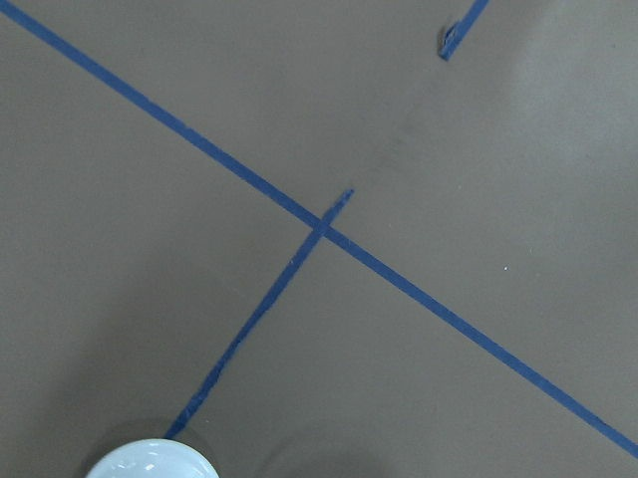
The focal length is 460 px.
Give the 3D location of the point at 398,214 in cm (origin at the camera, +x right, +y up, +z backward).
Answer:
(5.6, 1.9, -32.6)

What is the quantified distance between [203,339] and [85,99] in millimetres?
187

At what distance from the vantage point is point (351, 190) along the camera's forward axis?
0.33 metres

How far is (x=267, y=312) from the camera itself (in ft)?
1.06

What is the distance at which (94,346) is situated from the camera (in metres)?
0.32

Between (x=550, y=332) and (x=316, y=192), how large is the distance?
0.19 metres

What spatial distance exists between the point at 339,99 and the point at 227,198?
0.10m

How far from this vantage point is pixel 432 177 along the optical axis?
1.073 feet

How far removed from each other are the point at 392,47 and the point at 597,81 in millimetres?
150

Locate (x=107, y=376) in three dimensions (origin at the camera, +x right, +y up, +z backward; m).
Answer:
(-0.147, -0.095, -0.322)

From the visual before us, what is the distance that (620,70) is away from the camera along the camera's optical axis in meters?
0.33

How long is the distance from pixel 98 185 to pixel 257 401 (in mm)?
188

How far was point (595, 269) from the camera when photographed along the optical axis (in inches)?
13.06

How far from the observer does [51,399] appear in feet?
1.05

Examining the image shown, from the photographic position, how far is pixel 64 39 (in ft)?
1.07

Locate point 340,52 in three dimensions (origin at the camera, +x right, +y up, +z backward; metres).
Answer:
(0.015, 0.133, -0.326)

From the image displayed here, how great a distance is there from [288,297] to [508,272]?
0.515ft

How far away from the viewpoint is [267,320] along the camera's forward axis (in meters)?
0.32
